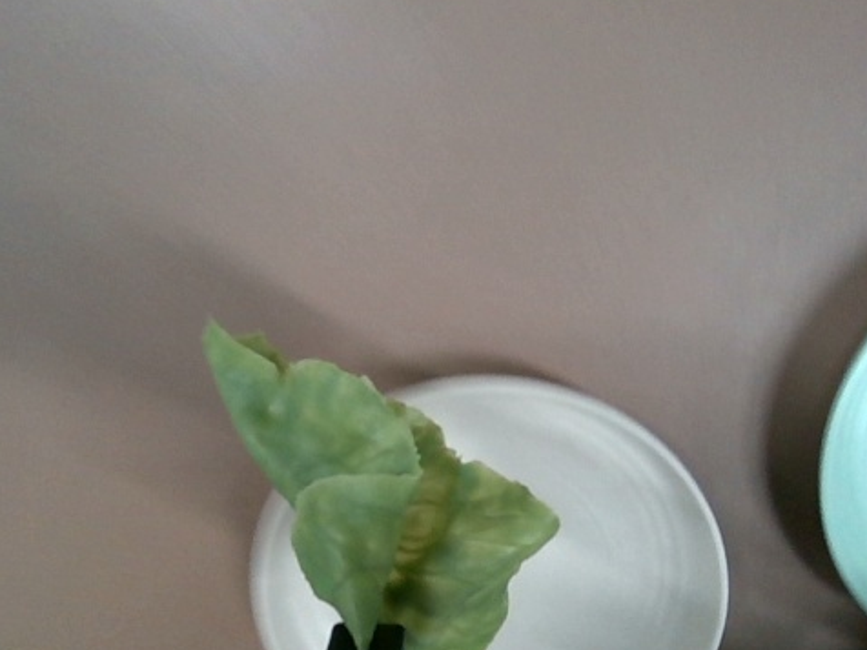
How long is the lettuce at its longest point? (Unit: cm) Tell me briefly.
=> Measured along its longest side, the lettuce is about 7.6 cm.
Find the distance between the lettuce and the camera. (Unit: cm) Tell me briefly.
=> The distance from the camera to the lettuce is 15.9 cm.
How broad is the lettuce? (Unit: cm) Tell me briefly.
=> The real width of the lettuce is roughly 4.1 cm.
